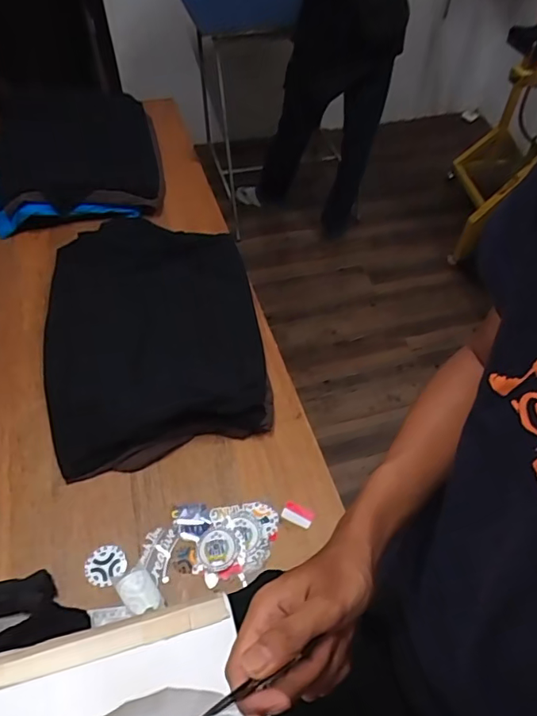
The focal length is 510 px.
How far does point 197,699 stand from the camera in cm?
44.5

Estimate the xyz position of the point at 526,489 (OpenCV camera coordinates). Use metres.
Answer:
(0.167, 0.085, 0.318)

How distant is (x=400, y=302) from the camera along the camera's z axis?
2.256 metres

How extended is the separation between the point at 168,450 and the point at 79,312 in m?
0.272

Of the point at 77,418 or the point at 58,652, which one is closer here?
the point at 58,652

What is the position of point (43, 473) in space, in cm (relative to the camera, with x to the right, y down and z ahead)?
(-34.4, 17.9, 80.0)

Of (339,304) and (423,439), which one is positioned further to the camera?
(339,304)

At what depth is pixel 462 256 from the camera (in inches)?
95.50

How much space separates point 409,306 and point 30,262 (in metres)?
1.589

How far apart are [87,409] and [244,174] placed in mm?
2091

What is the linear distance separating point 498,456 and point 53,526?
634 mm

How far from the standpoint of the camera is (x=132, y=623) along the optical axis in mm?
523

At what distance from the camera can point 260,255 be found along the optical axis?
2.330 metres

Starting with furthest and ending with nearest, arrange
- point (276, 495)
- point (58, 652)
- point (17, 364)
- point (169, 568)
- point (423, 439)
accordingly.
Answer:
point (17, 364)
point (276, 495)
point (169, 568)
point (58, 652)
point (423, 439)

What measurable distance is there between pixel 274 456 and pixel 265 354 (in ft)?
0.702

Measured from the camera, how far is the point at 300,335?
2.085 m

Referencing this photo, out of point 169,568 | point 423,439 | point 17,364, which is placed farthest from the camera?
point 17,364

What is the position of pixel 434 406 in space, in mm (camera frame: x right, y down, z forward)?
(151, 44, 457)

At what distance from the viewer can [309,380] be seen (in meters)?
1.918

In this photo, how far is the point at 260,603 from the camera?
330 millimetres

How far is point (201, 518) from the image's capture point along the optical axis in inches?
30.06

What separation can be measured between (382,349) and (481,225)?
2.608ft

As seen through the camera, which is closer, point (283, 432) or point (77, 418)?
point (77, 418)
